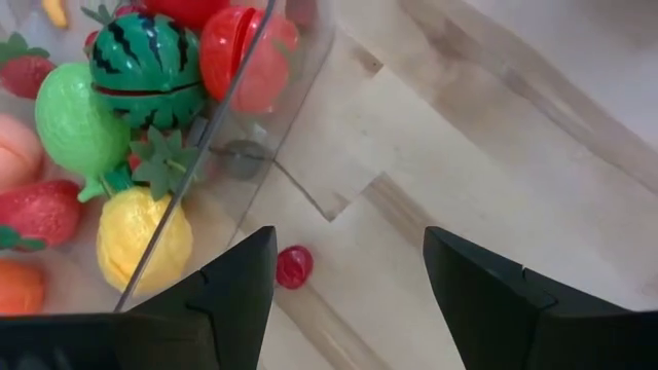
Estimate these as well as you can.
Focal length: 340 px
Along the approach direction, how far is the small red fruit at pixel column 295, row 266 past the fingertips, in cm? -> ~5.8 cm
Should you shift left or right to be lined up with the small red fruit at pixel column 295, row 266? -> left
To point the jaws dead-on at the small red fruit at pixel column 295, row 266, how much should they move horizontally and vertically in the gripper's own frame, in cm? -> left by 2.8 cm, down by 5.0 cm
